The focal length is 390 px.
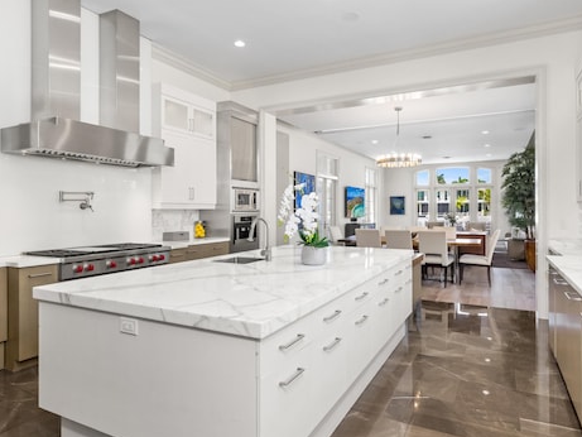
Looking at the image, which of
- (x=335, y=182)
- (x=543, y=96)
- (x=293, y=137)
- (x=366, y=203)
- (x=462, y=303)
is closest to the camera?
(x=543, y=96)

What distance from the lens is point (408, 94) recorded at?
196 inches

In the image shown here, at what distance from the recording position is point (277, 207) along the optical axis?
6.81 m

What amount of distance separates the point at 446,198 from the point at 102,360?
46.0 feet

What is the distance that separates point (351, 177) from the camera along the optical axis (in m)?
11.7

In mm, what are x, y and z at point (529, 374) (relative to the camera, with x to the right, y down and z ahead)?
(1776, 1157, 2800)

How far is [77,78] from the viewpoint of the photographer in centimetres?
377

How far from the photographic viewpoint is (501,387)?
261cm

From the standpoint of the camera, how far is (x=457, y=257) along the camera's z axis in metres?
6.47

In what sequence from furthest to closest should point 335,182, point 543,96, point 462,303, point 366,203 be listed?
1. point 366,203
2. point 335,182
3. point 462,303
4. point 543,96

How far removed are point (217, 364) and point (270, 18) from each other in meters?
3.81

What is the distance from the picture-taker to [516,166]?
8.54 meters

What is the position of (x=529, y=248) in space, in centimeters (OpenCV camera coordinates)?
(495, 61, 779)

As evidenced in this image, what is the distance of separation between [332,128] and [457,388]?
267 inches

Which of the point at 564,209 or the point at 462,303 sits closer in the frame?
the point at 564,209

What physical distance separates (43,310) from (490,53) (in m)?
4.90

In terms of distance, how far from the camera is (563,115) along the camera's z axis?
13.2 ft

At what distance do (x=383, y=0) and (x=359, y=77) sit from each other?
1521 millimetres

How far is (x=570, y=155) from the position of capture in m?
3.99

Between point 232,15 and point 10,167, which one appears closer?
point 10,167

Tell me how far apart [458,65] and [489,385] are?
366 centimetres

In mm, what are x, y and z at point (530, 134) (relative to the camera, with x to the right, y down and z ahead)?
(5754, -2013, 8993)

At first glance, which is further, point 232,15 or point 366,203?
point 366,203
